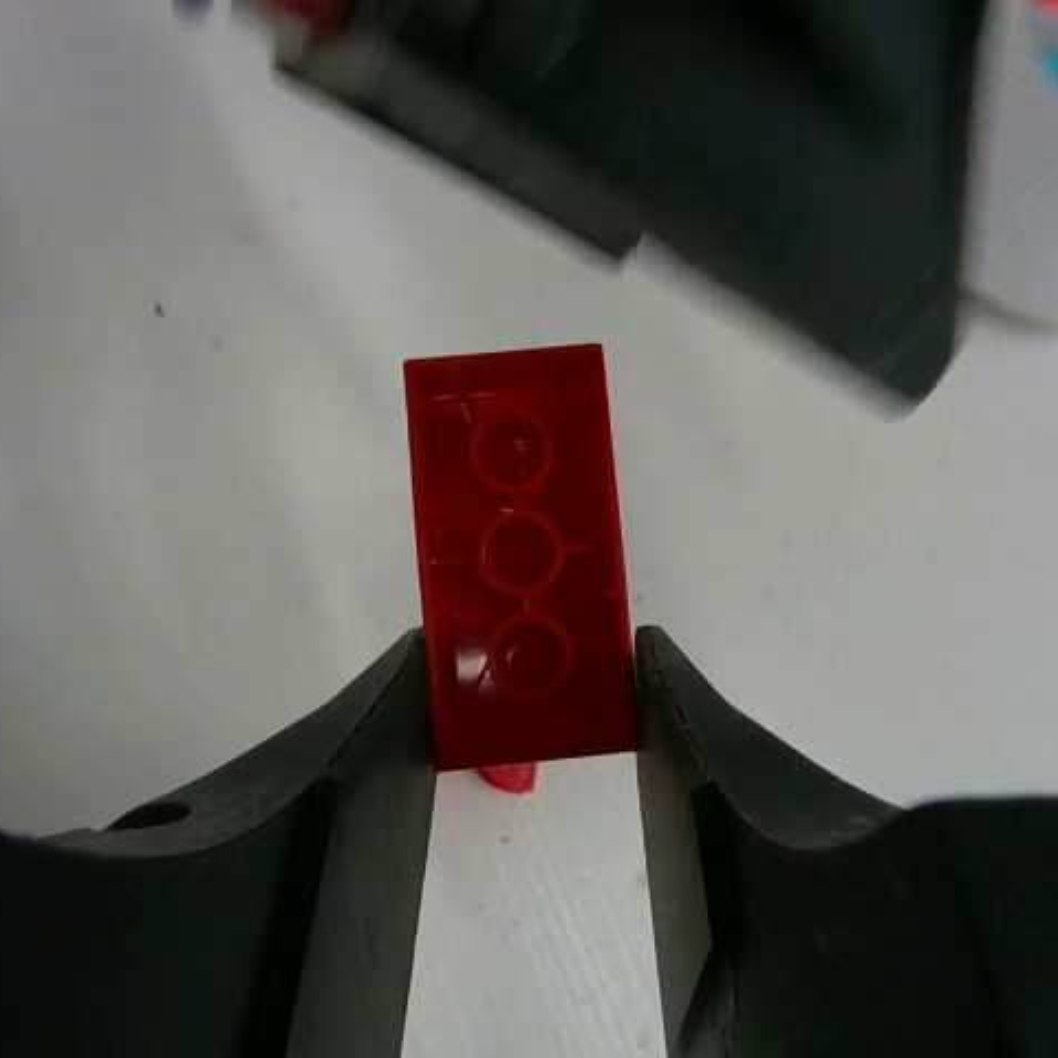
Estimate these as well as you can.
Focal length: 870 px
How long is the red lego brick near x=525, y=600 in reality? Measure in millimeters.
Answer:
about 65 mm
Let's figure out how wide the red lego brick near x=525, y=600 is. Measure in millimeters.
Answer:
about 32 mm
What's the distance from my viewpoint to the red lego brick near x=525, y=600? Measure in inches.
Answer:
about 5.3 in
